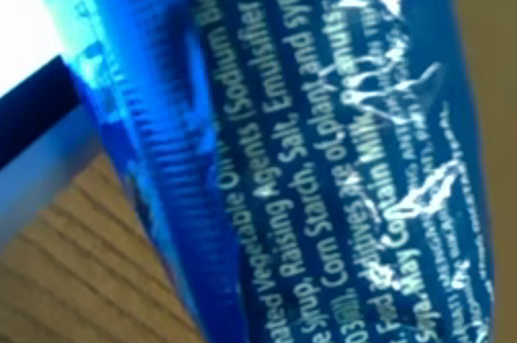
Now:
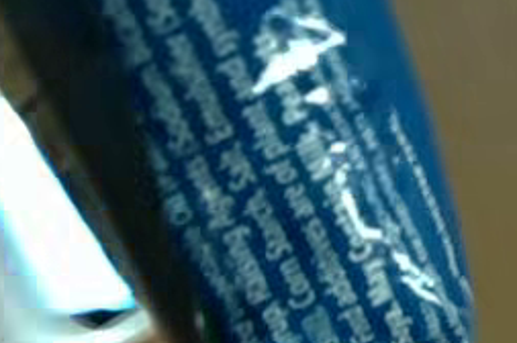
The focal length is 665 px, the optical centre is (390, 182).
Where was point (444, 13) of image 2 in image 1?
out of view
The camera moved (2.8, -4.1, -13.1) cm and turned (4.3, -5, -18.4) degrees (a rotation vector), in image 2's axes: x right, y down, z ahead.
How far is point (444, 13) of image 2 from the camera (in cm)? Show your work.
In image 1: out of view, so can't triangulate
Estimated depth ≈ 26.7 cm
